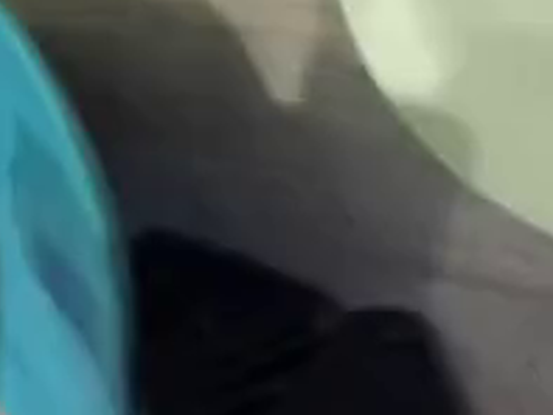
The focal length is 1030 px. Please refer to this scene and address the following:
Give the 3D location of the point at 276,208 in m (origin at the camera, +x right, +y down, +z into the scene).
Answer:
(-0.001, 0.000, 0.216)

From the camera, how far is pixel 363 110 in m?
0.198

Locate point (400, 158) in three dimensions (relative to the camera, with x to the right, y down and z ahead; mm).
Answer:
(22, -9, 199)

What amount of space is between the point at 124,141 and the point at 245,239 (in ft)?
0.111

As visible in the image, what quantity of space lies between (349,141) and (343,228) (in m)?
0.019

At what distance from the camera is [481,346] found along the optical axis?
0.210 m

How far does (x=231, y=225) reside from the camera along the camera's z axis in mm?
223

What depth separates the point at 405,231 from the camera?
0.674 ft

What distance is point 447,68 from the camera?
0.592ft

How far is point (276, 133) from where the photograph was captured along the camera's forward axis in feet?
0.682

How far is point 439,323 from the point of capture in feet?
0.696

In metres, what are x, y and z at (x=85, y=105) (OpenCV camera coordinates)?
(-0.042, -0.023, 0.225)

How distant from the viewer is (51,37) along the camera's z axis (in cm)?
22.1

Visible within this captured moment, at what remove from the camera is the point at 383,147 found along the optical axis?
200 mm
